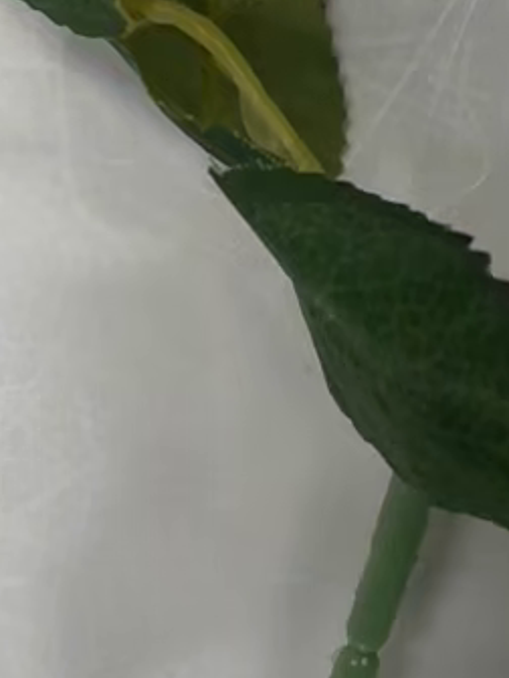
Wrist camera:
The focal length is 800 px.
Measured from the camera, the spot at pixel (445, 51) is 10 cm away.
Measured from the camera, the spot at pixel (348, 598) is 11 cm away.
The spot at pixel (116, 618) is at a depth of 12 cm.
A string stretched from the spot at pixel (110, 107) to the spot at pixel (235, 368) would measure 4 cm.
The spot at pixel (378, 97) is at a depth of 10 cm.
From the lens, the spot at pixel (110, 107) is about 11 cm away.
